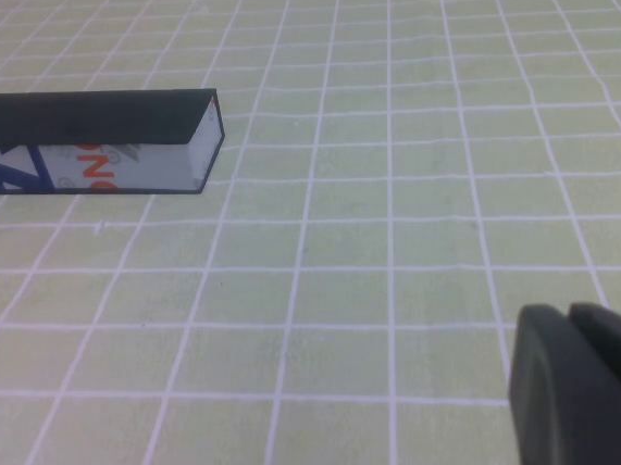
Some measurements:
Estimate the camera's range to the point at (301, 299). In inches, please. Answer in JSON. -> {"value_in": 13.4}
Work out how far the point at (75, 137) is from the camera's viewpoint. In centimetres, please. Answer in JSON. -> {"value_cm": 41.0}
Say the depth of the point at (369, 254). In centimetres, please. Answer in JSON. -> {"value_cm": 36.5}
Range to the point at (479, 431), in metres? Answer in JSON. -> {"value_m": 0.273}
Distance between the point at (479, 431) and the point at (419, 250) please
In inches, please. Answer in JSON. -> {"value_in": 4.6}
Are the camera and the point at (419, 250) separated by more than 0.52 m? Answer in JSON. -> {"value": false}
